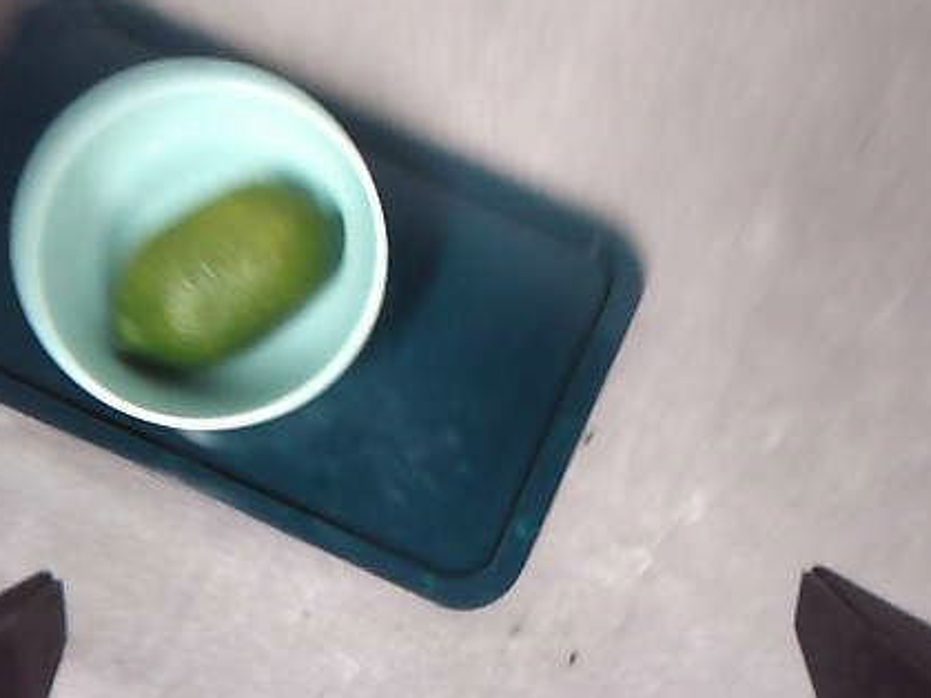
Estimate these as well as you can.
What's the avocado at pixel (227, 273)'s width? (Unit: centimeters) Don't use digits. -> Five centimetres.
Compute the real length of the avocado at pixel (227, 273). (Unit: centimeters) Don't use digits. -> Eight centimetres.
